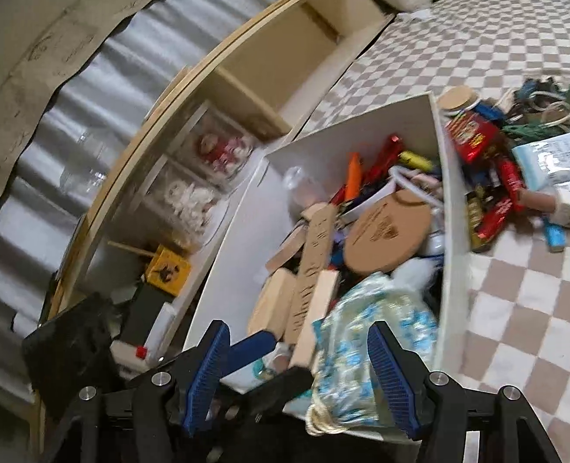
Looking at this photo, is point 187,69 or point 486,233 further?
point 187,69

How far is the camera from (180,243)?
26.19 inches

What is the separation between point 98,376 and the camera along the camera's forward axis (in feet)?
0.36

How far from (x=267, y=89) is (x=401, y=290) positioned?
2.892 feet

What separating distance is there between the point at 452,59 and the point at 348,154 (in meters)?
0.40

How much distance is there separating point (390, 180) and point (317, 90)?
1.749 ft

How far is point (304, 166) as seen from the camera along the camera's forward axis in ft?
1.28

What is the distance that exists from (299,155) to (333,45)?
91.8 cm

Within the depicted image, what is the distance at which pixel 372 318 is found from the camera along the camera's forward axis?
159 mm

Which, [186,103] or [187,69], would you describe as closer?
[187,69]

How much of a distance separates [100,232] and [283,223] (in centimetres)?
41.6

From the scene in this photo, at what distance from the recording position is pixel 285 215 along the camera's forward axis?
1.370 ft

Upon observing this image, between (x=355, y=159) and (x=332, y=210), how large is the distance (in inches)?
3.16

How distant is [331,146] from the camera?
342mm

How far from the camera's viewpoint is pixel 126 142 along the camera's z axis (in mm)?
688

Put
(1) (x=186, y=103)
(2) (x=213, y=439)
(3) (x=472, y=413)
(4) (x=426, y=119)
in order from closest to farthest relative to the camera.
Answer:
(3) (x=472, y=413), (2) (x=213, y=439), (4) (x=426, y=119), (1) (x=186, y=103)

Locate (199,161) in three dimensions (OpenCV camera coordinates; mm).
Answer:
(-217, -180, 651)

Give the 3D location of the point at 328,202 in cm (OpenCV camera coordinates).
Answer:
(6.4, -4.3, 39.6)

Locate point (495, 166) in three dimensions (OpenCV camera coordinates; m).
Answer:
(0.233, -0.080, 0.228)

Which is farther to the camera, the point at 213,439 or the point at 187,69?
the point at 187,69

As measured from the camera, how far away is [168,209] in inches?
23.84

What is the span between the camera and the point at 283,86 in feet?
2.85

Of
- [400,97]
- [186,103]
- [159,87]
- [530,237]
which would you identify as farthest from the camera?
[159,87]
